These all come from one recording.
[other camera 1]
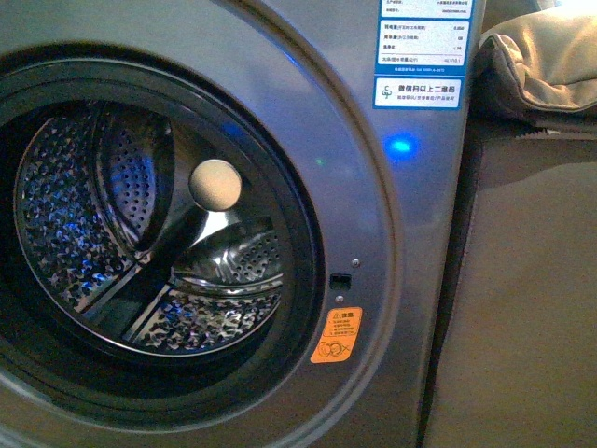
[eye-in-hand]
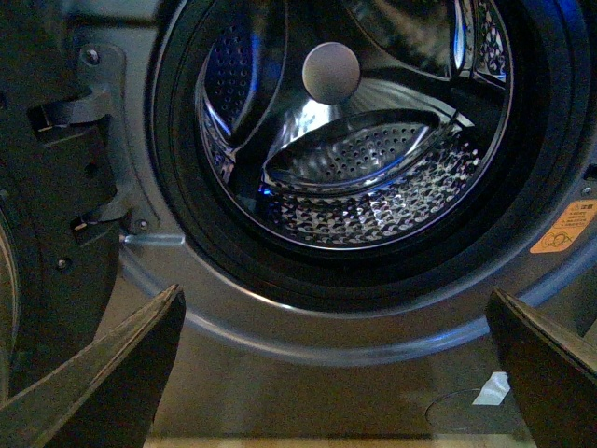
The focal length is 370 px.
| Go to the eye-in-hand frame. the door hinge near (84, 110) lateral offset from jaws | Left by 0.161 metres. |
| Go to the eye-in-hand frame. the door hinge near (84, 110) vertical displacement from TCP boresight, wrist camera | Up by 0.009 metres. |
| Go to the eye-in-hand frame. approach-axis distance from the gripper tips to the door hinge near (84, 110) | 0.190 metres. |
